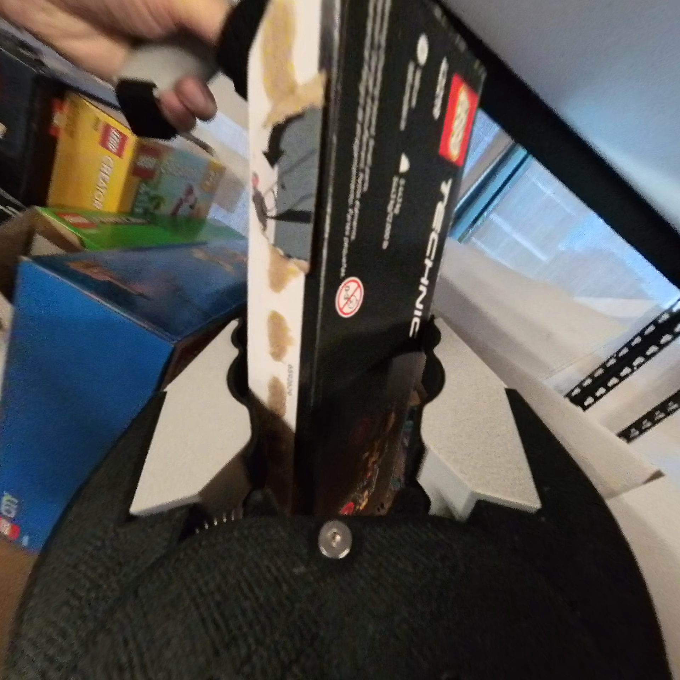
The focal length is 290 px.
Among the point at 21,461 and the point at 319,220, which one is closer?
the point at 319,220

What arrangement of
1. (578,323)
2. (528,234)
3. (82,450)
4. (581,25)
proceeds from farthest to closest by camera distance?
(528,234), (581,25), (578,323), (82,450)

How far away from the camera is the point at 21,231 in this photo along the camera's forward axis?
0.659ft

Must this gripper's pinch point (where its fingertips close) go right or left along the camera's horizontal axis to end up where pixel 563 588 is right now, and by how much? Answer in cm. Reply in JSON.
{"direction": "right", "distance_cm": 3.9}

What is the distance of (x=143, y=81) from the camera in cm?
16.0

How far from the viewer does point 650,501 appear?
6.56 inches

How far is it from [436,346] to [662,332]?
760mm

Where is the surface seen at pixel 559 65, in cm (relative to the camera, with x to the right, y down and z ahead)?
(27.6, -34.5, 35.9)

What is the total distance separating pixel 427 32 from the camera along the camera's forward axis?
73mm

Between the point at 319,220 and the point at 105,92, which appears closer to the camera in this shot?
the point at 319,220

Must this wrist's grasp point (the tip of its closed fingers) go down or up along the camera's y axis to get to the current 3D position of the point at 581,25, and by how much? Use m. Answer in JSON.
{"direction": "up", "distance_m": 0.319}

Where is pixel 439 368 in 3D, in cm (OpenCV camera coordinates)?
(3.4, 1.0, 9.7)

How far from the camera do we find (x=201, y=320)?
0.515 ft

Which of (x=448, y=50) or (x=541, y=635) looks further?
(x=448, y=50)

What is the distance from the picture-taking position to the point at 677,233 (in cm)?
49.6

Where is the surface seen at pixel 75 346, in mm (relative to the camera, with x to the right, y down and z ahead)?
(-126, 3, 136)

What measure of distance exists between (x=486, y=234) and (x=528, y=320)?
1.202 ft

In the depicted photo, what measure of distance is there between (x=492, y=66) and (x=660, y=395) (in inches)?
29.22

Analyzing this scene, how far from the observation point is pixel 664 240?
1.653 ft

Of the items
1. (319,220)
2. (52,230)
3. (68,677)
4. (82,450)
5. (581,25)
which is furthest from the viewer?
(581,25)

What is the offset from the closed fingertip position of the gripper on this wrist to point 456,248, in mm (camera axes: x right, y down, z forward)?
(184, -130, 292)

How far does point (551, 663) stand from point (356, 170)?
94 millimetres

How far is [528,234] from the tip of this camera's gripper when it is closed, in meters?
0.607

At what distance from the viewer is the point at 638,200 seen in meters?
0.479

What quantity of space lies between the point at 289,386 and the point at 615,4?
46.0 centimetres

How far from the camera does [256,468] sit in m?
0.074

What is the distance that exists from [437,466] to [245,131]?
60.0 centimetres
